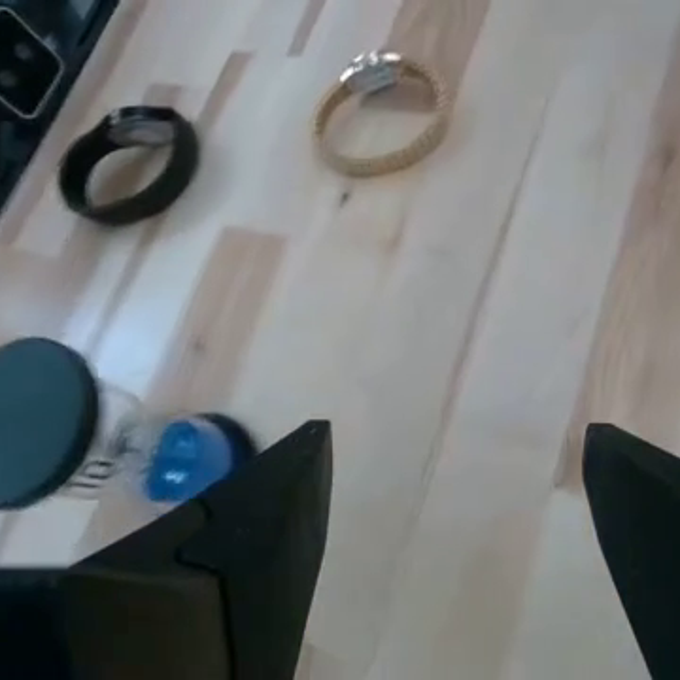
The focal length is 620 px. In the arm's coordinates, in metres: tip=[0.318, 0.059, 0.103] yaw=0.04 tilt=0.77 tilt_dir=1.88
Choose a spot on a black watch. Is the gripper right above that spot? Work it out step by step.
Black watch: at (138, 125)
Going straight down, the gripper lands at: (512, 517)
Error right in the image ≈ -0.165 m
Error up in the image ≈ 0.181 m
Image right, in the arm's axes = (cos(yaw), sin(yaw)) = (cos(0.04), sin(0.04)) = (0.999, 0.040)
Image up, in the arm's axes = (-sin(yaw), cos(yaw)) = (-0.040, 0.999)
Move = error right × image right + error up × image up = -0.165 × (0.999, 0.040) + 0.181 × (-0.040, 0.999) = (-0.172, 0.174) m
Goal = tip + move = (0.318, 0.059) + (-0.172, 0.174) = (0.146, 0.233) m
Distance to move = √((-0.172)² + 0.174²) = 0.245 m
Lined up (within 0.02 m)? 0.245 ≥ 0.02, so no
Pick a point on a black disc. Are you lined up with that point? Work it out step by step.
Black disc: at (19, 424)
Going straight down, the gripper lands at: (512, 517)
Error right in the image ≈ -0.119 m
Error up in the image ≈ 0.015 m
Image right, in the arm's axes = (cos(yaw), sin(yaw)) = (cos(0.04), sin(0.04)) = (0.999, 0.040)
Image up, in the arm's axes = (-sin(yaw), cos(yaw)) = (-0.040, 0.999)
Move = error right × image right + error up × image up = -0.119 × (0.999, 0.040) + 0.015 × (-0.040, 0.999) = (-0.119, 0.010) m
Goal = tip + move = (0.318, 0.059) + (-0.119, 0.010) = (0.199, 0.069) m
Distance to move = √((-0.119)² + 0.010²) = 0.119 m
Lined up (within 0.02 m)? 0.119 ≥ 0.02, so no
